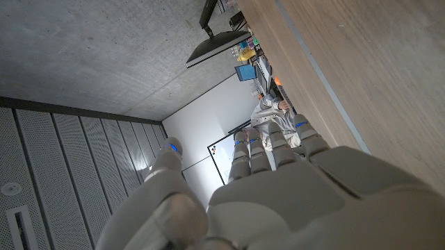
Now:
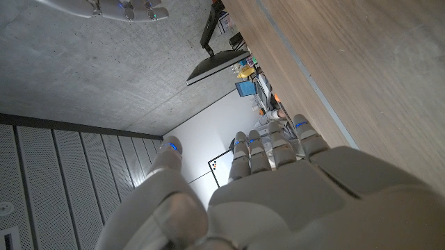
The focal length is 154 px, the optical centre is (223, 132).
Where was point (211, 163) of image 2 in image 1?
[210, 148]
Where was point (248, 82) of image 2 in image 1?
[248, 65]
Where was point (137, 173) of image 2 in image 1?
[138, 157]
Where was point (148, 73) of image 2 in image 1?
[146, 56]
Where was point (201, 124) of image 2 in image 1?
[201, 109]
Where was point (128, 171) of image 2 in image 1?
[129, 155]
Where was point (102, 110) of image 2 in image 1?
[100, 94]
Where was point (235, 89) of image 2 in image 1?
[235, 74]
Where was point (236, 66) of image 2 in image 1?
[236, 48]
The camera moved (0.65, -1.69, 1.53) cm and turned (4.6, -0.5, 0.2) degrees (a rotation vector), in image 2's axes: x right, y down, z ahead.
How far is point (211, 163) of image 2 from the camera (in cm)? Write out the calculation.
Match in image 1: (210, 148)
Lens distortion: small
With the camera's turn undone = (210, 148) rotated by (-4.6, 0.5, -0.2) degrees = (211, 161)
Parallax in y = 161 − 163 = -2 px, too small to triangulate
Depth ≈ 207.7 cm
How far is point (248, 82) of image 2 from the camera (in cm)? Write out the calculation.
Match in image 1: (248, 65)
Lens distortion: small, but non-square pixels can throw off triangulation
Depth ≈ 169.2 cm
